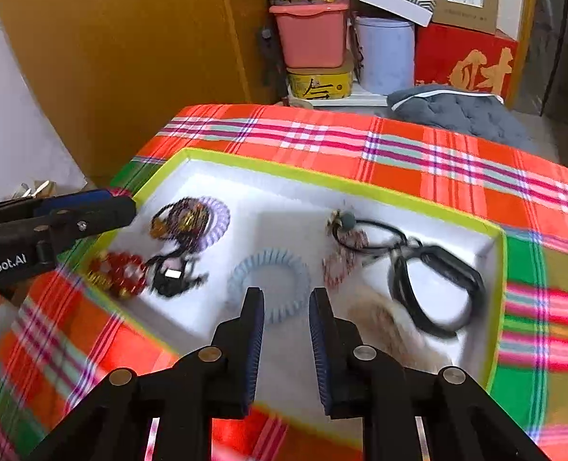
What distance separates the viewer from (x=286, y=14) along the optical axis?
0.66 m

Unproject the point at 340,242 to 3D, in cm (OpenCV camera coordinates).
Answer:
(3.7, 0.8, 19.4)

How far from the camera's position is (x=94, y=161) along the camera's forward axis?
3.088ft

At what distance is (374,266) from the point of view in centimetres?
19.5

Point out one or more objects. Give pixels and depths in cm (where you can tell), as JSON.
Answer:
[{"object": "black strap band", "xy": [435, 286]}, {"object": "pink tub", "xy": [313, 35], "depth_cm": 69.6}, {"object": "purple coil band", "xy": [217, 221]}, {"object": "red box", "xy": [466, 59], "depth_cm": 72.9}, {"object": "bright checked cloth", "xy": [454, 152], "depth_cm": 25.5}, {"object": "red bead bracelet", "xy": [119, 271]}]

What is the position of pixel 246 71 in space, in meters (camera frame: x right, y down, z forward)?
(-0.090, -0.375, 0.623)

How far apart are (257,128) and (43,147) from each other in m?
1.02

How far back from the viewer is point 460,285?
0.563 ft

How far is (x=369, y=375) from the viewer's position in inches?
2.74

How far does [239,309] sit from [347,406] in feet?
0.43

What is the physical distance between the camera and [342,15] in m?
0.66

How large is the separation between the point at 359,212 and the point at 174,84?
64.7 centimetres

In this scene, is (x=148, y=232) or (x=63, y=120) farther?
(x=63, y=120)

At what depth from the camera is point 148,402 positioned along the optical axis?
0.07 m

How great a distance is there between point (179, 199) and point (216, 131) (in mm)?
110

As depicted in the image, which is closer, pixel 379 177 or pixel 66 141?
pixel 379 177

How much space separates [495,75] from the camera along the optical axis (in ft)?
2.42
